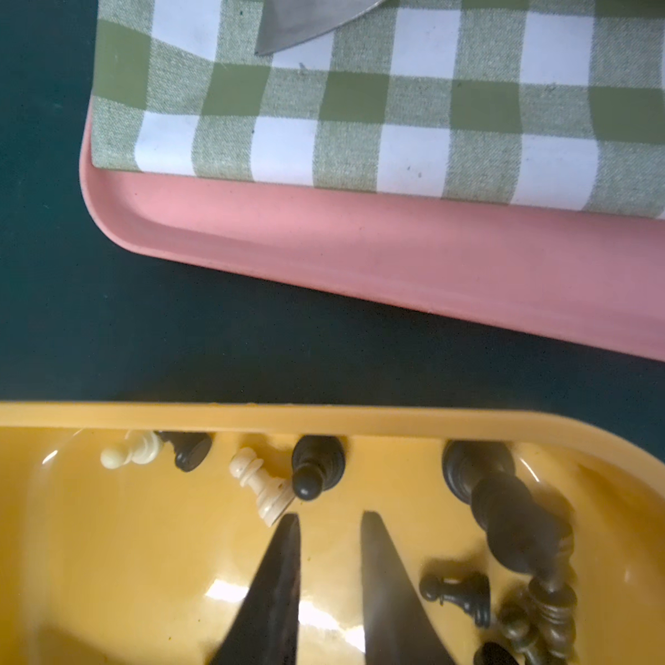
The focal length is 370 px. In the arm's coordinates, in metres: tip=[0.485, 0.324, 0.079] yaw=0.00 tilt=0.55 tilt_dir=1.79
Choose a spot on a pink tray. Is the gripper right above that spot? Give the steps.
Pink tray: at (470, 270)
Going straight down, the gripper lands at: (336, 483)
Gap right in the picture ≈ 0.050 m
Gap up in the picture ≈ 0.074 m
Picture right, in the arm's axes = (cos(yaw), sin(yaw)) = (cos(0.00), sin(0.00)) = (1.000, 0.000)
Picture up, in the arm's axes = (-sin(yaw), cos(yaw)) = (0.000, 1.000)
Move = gap right · picture right + gap up · picture up = 0.050 · (1.000, 0.000) + 0.074 · (0.000, 1.000) = (0.050, 0.074) m
Target = tip + move = (0.485, 0.324) + (0.050, 0.074) = (0.535, 0.398) m
Length of the move = √(0.050² + 0.074²) = 0.089 m
Lined up (within 0.02 m)? 0.089 ≥ 0.02, so no
